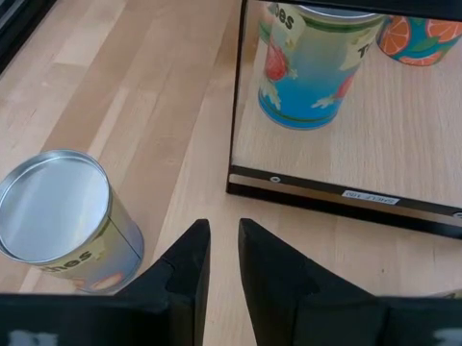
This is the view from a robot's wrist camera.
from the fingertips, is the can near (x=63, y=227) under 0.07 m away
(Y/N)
N
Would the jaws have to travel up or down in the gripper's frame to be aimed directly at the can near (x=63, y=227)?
down
